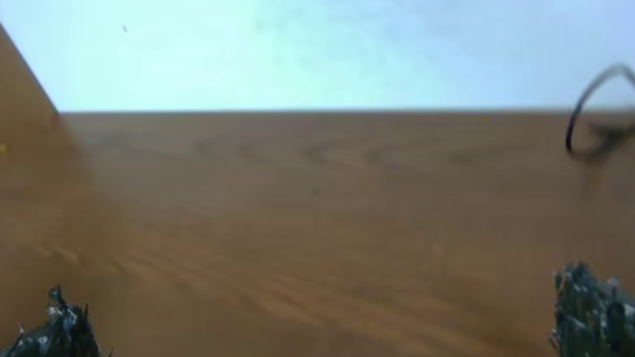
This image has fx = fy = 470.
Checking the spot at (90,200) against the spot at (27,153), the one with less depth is the spot at (90,200).
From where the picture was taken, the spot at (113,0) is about 76 cm away.
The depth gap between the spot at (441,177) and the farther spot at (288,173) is 8 cm.
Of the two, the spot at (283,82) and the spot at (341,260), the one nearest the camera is the spot at (341,260).
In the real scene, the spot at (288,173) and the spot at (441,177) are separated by 19 cm, point to point.
